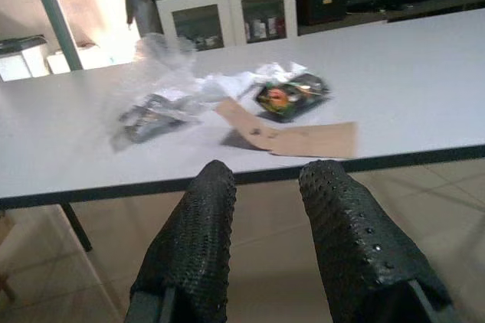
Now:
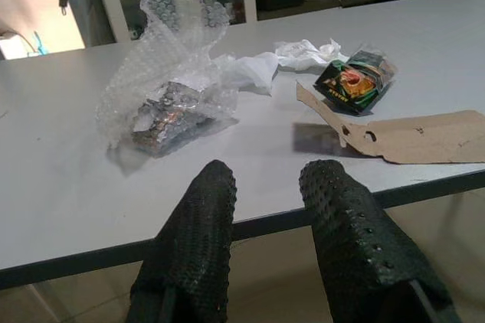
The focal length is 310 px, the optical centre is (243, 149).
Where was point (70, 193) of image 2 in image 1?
[80, 160]
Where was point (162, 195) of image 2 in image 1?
[129, 165]
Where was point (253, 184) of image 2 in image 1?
[182, 162]
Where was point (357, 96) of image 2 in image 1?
[281, 108]
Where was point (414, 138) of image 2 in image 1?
[301, 140]
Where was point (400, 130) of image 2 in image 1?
[296, 134]
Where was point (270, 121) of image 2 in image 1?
[221, 124]
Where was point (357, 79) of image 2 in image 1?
[279, 96]
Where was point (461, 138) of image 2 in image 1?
[332, 142]
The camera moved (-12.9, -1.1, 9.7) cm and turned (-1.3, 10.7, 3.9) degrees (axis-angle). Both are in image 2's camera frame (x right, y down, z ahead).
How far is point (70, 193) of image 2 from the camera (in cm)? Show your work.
In image 1: (80, 160)
Lens distortion: small
With the camera's turn undone = (80, 160) rotated by (1.3, -10.7, -3.9) degrees = (-2, 169)
Parallax in x = -2 - 70 = -72 px
Pixels from centre = -2 - 243 = -245 px
Depth = (focal length * move right - pixels from centre * move ahead) / parallax = (310 * (-12.9) - (-245) * 9.7) / (-72) = (-3999 - (-2376.5)) / (-72) = -1622.5 / (-72) = 22.5 cm
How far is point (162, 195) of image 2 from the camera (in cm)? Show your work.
In image 1: (129, 165)
Lens distortion: small
With the camera's turn undone = (129, 165) rotated by (1.3, -10.7, -3.9) degrees = (59, 170)
Parallax in x = 59 - 162 = -103 px
Pixels from centre = 59 - 243 = -184 px
Depth = (focal length * move right - pixels from centre * move ahead) / parallax = (310 * (-12.9) - (-184) * 9.7) / (-103) = (-3999 - (-1784.8)) / (-103) = -2214.2 / (-103) = 21.5 cm
